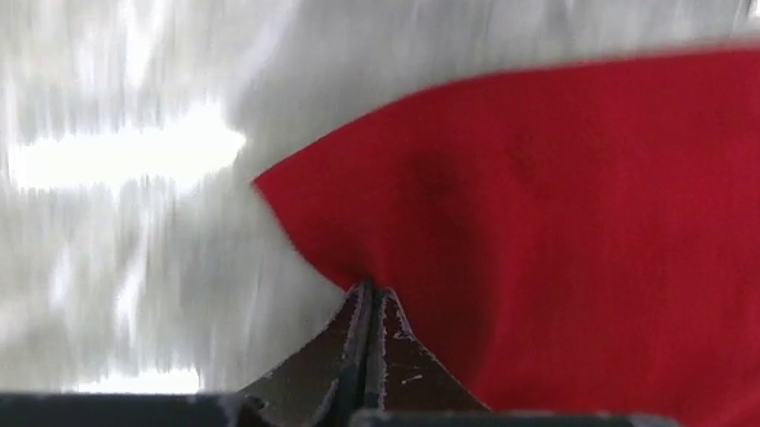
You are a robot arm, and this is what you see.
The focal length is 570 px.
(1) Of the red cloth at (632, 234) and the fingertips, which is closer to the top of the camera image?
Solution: The red cloth at (632, 234).
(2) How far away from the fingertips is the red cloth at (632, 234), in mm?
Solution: About 74 mm.
